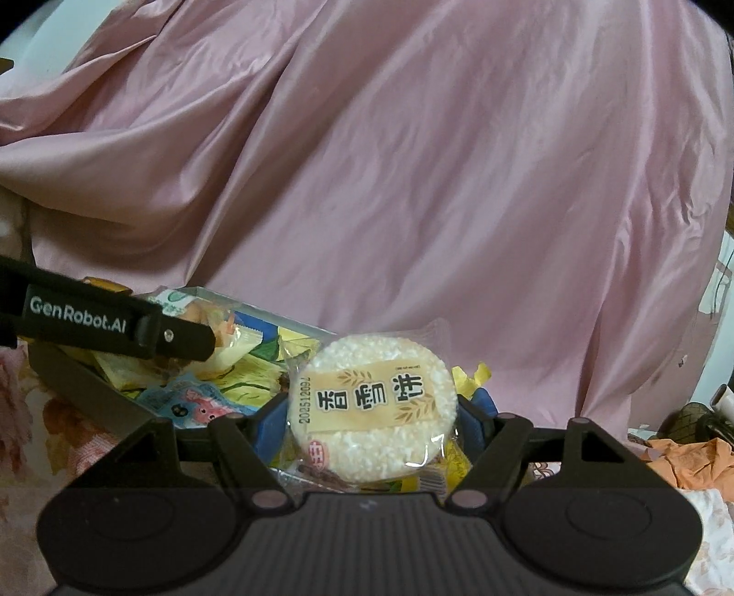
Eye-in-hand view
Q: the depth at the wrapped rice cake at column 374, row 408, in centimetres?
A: About 11.7 cm from the camera.
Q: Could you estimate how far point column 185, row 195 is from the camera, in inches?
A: Point column 185, row 195 sits about 11.5 in away.
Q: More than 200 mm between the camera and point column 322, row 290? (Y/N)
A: Y.
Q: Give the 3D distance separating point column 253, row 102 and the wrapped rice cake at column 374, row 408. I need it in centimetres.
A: Close to 33.3 cm.
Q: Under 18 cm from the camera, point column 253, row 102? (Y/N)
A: N.
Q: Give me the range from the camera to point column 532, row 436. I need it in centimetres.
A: Around 8.3 cm.
